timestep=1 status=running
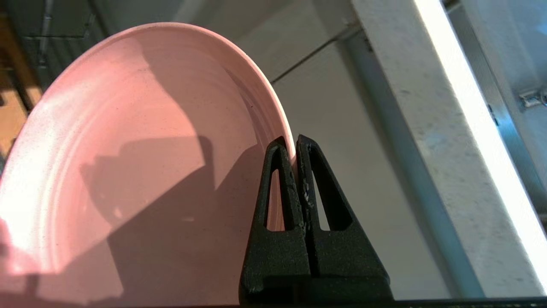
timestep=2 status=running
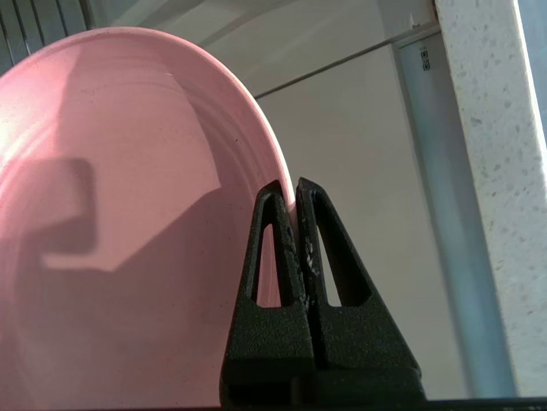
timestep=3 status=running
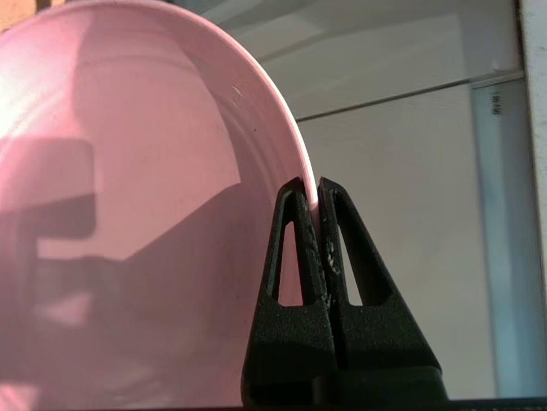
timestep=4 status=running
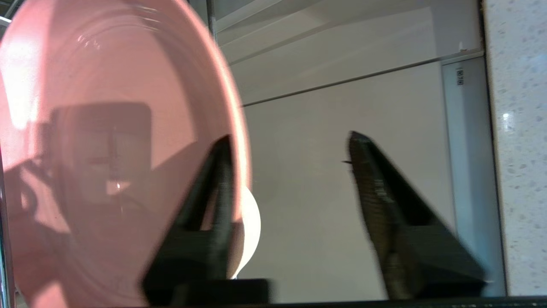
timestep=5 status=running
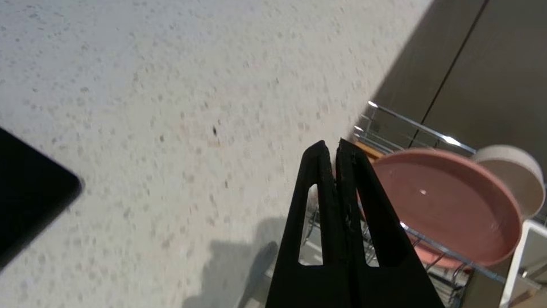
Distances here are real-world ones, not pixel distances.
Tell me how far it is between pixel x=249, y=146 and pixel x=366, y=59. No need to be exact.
4 inches
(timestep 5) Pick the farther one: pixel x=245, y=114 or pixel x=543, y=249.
pixel x=543, y=249
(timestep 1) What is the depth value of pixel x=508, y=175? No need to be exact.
8 inches
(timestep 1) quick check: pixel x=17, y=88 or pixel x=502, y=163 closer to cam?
pixel x=502, y=163
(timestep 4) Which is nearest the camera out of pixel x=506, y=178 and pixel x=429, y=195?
pixel x=506, y=178
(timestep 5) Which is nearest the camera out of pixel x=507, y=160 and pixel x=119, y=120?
pixel x=119, y=120
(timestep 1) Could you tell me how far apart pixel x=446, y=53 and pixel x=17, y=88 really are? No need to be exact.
14 inches
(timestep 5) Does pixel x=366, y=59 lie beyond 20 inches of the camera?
no
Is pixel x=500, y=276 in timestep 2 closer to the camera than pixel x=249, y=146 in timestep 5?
no
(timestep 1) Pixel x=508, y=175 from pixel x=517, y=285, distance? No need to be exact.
3 inches
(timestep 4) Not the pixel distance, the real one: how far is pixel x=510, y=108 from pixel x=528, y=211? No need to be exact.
3 inches
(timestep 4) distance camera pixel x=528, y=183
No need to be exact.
9 inches
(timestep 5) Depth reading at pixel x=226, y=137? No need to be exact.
8 inches
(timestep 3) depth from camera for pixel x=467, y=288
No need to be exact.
11 inches
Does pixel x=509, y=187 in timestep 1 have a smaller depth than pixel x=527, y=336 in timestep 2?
yes
